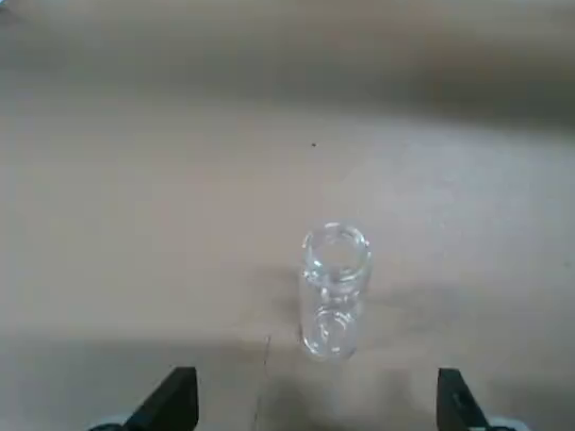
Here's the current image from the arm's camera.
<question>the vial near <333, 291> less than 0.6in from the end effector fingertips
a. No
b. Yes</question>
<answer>a. No</answer>
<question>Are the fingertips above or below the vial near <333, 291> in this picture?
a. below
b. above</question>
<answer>a. below</answer>
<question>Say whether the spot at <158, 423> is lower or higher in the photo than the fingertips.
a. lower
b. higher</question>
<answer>a. lower</answer>
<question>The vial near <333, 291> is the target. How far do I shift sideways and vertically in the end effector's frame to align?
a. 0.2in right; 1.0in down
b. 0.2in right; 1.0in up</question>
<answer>b. 0.2in right; 1.0in up</answer>
